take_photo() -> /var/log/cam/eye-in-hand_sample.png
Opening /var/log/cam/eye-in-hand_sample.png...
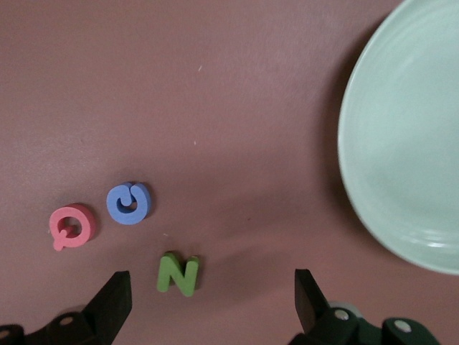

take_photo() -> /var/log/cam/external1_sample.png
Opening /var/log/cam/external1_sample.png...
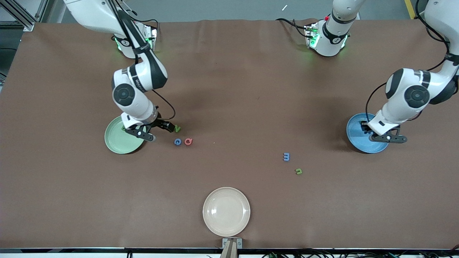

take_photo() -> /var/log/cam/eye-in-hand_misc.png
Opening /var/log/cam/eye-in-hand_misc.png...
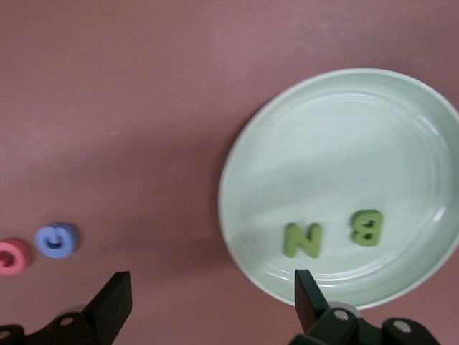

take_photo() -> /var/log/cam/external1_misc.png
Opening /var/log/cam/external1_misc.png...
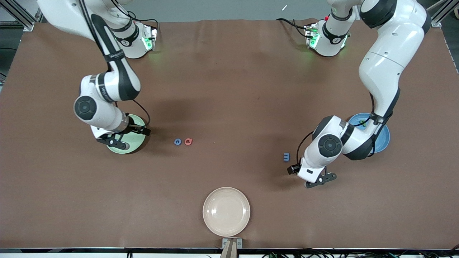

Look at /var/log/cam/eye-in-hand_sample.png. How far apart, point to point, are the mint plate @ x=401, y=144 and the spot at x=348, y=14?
Straight line: 0.098 metres.
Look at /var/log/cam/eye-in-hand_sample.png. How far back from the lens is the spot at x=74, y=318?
I'd estimate 0.104 metres.
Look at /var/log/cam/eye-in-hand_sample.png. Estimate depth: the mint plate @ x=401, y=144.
0.198 metres, roughly.
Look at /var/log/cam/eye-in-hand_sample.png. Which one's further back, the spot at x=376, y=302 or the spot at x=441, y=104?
It's the spot at x=376, y=302.
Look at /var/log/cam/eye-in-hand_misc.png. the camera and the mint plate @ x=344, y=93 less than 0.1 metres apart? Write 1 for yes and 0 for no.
0
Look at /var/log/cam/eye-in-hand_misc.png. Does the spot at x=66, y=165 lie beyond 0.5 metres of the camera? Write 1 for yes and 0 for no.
0
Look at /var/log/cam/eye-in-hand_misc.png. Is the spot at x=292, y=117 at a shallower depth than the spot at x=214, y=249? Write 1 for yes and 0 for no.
1
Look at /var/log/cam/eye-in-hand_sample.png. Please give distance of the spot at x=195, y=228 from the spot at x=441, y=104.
It comes to 0.200 metres.
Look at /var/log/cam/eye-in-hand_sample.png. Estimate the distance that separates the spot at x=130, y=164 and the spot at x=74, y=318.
My estimate is 0.123 metres.
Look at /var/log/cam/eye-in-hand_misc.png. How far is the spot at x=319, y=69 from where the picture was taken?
The spot at x=319, y=69 sits about 0.213 metres away.
